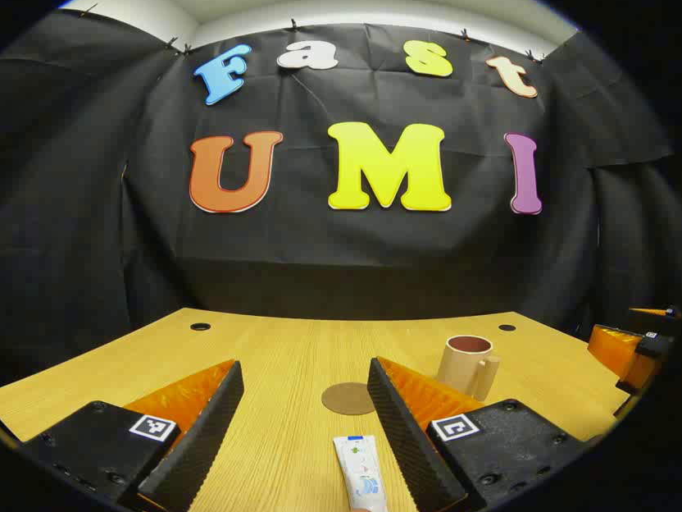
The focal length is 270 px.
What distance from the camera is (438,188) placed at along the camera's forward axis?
2.251 ft

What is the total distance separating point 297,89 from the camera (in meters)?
0.679

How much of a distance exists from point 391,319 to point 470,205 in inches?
17.17

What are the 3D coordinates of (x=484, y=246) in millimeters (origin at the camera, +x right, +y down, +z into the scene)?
(421, -31, 688)

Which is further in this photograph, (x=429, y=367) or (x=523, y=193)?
(x=523, y=193)

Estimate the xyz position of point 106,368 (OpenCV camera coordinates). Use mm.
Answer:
(-391, 223, 271)

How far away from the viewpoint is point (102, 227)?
0.488m

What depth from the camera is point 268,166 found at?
669 millimetres

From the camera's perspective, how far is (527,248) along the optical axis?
0.674 metres

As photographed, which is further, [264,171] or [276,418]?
[264,171]

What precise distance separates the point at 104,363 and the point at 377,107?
0.997 meters

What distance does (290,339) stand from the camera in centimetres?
53.9

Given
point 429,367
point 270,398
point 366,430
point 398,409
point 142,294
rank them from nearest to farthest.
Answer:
point 398,409, point 366,430, point 270,398, point 429,367, point 142,294

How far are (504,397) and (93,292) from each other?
933 millimetres

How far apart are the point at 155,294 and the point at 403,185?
0.803 m

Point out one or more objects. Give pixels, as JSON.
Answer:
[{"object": "toothpaste", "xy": [361, 474]}]

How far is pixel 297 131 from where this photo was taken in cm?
67.9

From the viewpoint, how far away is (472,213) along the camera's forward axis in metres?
0.689
